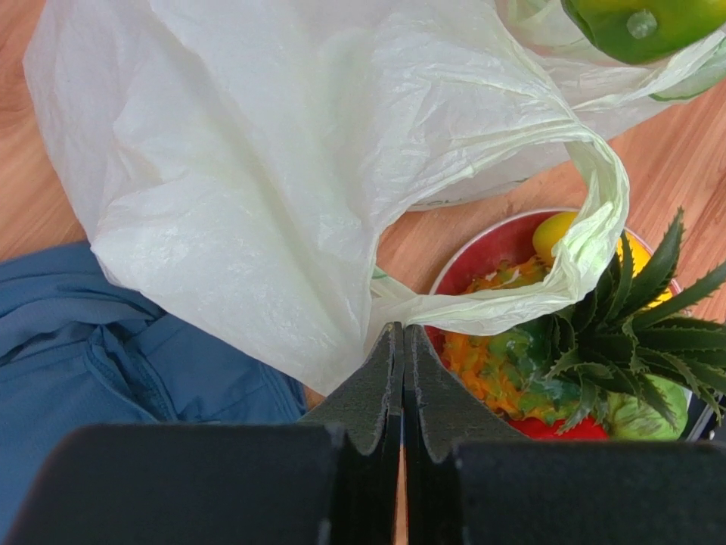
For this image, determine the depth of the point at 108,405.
Approx. 29.4 cm.

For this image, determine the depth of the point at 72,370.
Approx. 29.1 cm.

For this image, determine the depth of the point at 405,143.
Approx. 15.5 cm.

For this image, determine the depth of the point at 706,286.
Approx. 19.3 cm.

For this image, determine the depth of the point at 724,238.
Approx. 39.1 cm.

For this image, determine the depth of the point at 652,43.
Approx. 12.1 cm.

